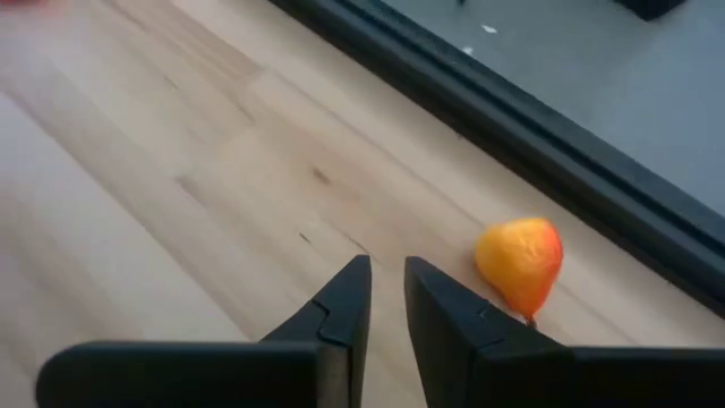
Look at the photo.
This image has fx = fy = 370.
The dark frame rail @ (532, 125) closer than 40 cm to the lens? yep
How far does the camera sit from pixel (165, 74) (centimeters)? 18.3 cm
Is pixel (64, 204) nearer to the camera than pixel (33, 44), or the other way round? pixel (64, 204)
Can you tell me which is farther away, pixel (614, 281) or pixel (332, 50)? pixel (332, 50)
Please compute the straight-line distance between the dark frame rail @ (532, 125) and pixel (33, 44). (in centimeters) 24.8 cm
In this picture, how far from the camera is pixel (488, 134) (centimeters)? 17.1 cm
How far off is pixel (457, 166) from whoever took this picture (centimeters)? 17.2 cm
